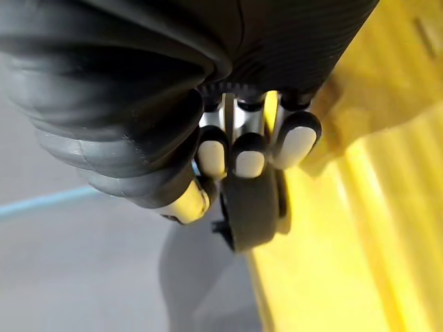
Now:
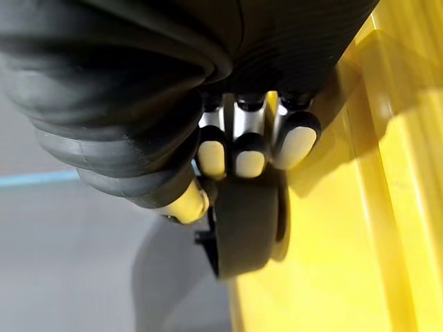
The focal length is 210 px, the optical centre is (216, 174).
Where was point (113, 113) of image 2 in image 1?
on the gripper
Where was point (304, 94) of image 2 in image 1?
on the gripper
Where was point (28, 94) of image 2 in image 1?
on the gripper
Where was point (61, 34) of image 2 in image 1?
on the gripper
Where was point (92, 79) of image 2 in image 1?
on the gripper
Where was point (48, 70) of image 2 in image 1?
on the gripper
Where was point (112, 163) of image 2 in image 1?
on the gripper
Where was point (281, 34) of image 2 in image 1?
on the gripper
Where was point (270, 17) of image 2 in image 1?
on the gripper
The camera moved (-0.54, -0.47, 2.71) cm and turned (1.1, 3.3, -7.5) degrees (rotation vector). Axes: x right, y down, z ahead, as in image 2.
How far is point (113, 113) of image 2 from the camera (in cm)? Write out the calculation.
Match in image 1: it moves with the camera, so can't triangulate
Estimated depth ≈ 4.2 cm
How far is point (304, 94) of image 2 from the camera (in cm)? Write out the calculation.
Match in image 1: it moves with the camera, so can't triangulate
Estimated depth ≈ 9.0 cm
